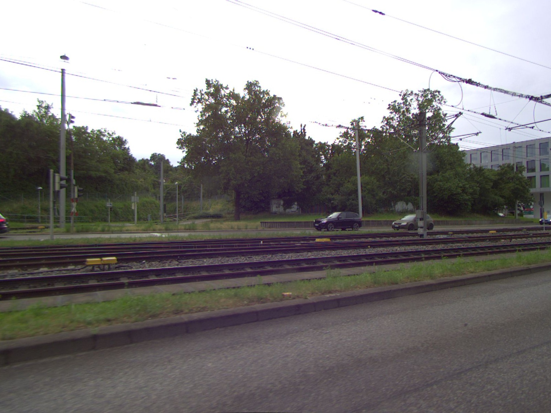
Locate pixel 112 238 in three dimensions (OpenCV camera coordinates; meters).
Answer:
(-7.92, 1.50, 16.07)

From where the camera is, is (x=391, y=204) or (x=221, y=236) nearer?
(x=221, y=236)

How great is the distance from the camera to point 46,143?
43974 mm

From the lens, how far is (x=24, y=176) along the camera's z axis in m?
43.4

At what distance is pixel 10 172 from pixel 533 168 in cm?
10018

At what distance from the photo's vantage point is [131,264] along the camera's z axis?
362 inches

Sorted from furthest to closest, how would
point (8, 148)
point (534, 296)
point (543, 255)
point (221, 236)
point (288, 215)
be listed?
1. point (8, 148)
2. point (288, 215)
3. point (221, 236)
4. point (543, 255)
5. point (534, 296)

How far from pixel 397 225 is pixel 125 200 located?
160ft

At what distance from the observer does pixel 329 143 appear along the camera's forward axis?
195 ft

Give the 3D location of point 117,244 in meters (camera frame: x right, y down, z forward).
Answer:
(-6.38, 1.49, 13.41)

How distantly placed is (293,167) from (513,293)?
31.8 meters

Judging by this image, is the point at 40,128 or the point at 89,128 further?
the point at 89,128

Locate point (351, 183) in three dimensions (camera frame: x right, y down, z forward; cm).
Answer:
(942, -268, 4242)

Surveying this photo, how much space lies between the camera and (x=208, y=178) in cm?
3920

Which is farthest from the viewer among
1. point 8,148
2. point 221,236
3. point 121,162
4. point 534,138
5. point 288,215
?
point 534,138

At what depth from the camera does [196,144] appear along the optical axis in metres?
36.1

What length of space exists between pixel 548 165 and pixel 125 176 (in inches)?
3566

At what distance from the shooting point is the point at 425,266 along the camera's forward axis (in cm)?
756

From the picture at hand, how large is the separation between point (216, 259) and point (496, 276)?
7.47 m

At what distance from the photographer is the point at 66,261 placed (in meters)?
9.25

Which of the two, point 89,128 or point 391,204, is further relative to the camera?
point 89,128

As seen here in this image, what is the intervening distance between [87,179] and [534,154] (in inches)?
3689

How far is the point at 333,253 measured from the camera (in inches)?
500
